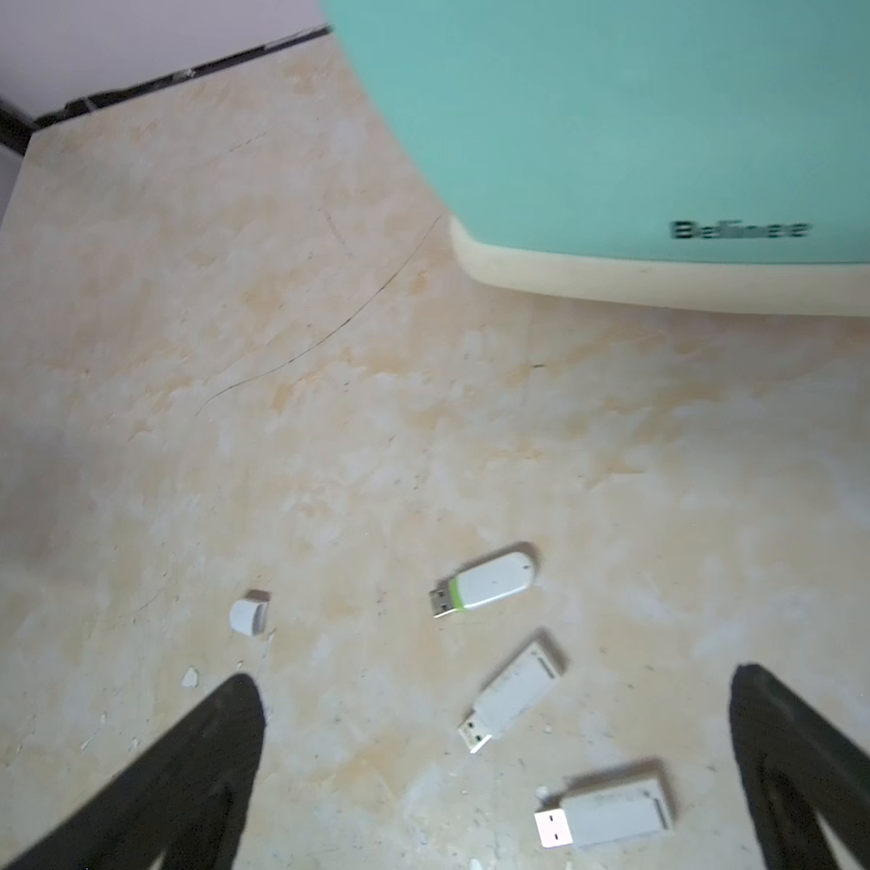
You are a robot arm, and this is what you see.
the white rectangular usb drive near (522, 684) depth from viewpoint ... 9 inches
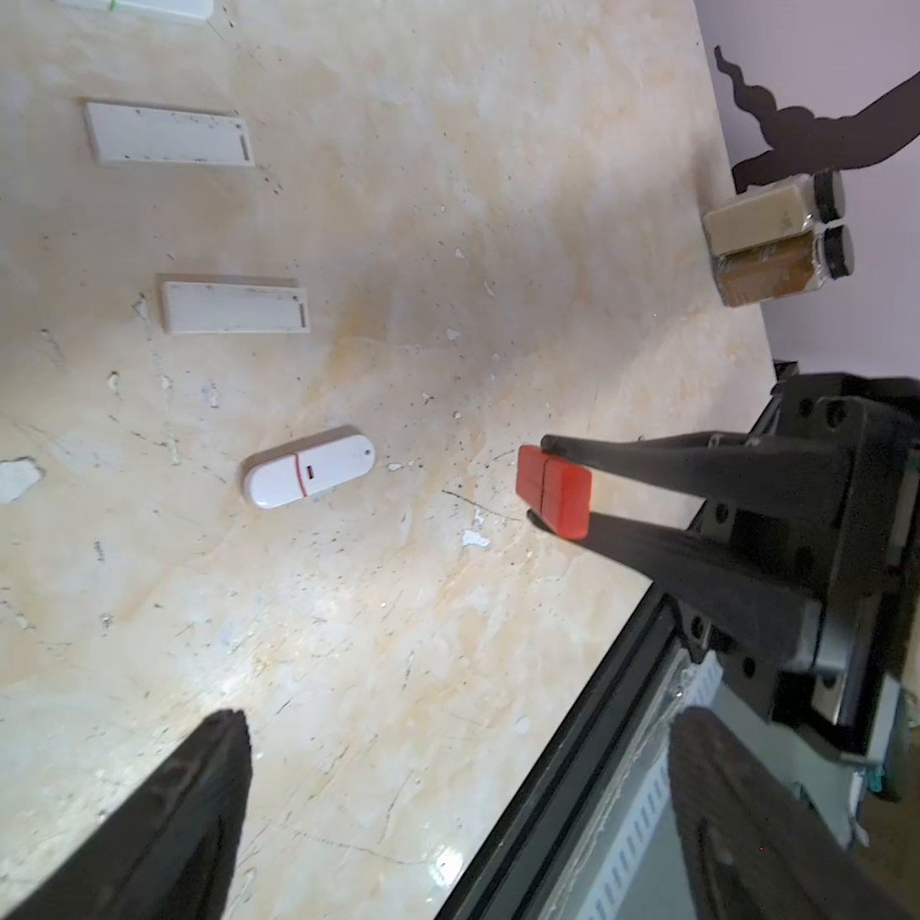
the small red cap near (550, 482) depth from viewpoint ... 6 inches
